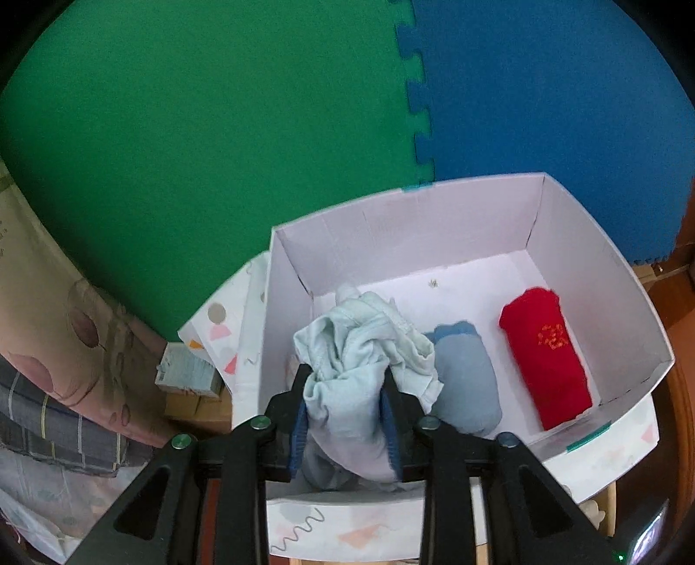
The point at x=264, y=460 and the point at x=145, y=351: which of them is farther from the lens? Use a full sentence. Between the point at x=264, y=460 and the point at x=145, y=351, the object deeper in the scene is the point at x=145, y=351.
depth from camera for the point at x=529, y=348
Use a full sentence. The point at x=529, y=348 has a depth from the camera of 7.3 inches.
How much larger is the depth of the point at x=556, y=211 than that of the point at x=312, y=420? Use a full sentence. The point at x=556, y=211 sits deeper in the scene than the point at x=312, y=420, by 4.1 inches.
